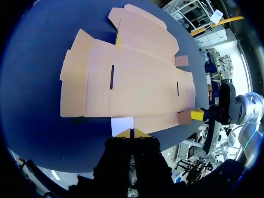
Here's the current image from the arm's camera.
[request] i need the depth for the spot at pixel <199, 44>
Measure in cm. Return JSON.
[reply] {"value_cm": 236}
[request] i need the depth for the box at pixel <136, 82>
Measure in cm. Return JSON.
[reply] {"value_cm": 17}
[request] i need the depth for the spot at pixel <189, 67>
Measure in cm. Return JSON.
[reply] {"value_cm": 30}
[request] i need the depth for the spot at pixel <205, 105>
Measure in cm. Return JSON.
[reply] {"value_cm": 39}
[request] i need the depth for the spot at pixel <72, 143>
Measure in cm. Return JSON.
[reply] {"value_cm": 10}
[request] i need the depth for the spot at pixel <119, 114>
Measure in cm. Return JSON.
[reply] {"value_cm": 15}
